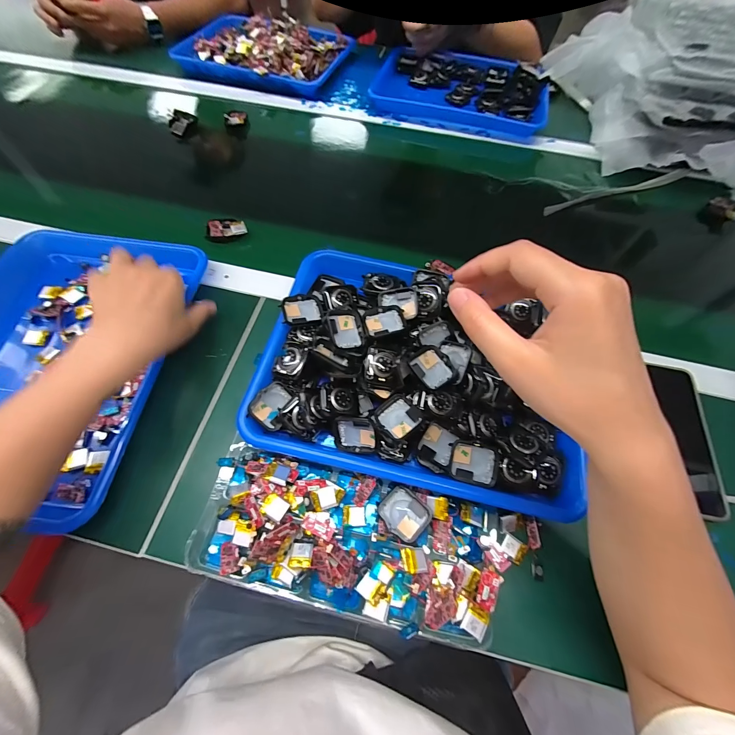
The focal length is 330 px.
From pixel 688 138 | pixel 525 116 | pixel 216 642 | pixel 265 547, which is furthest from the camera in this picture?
pixel 525 116

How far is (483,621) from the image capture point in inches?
10.36

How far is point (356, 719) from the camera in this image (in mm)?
222

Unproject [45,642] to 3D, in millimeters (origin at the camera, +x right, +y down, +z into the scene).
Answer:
(-828, 707, 845)

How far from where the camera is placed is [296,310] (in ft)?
1.184

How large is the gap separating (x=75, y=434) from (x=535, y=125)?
0.780 meters

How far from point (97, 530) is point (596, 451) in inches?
16.04

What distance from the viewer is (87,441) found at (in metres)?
0.330

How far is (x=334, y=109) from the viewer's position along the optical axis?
633mm

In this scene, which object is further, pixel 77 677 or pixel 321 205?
pixel 321 205

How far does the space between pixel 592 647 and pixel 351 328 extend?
33.4 centimetres

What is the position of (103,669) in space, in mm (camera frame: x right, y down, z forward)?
(-753, 863, 940)

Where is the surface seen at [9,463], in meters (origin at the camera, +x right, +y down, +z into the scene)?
(-0.252, 0.067, 0.231)

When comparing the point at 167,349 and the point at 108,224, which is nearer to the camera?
the point at 167,349

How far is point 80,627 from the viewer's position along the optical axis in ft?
3.007

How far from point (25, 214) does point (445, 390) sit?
1.631m

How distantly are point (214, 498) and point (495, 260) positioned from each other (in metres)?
0.301

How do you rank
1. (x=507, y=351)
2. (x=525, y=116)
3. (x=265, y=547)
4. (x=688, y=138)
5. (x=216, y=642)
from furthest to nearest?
(x=525, y=116) > (x=688, y=138) > (x=216, y=642) > (x=265, y=547) > (x=507, y=351)

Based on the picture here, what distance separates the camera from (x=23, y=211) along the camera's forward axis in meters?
1.152

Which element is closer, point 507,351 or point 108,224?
point 507,351

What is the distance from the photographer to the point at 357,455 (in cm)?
31.7

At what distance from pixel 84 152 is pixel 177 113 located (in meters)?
0.952

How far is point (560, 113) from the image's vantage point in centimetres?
67.2
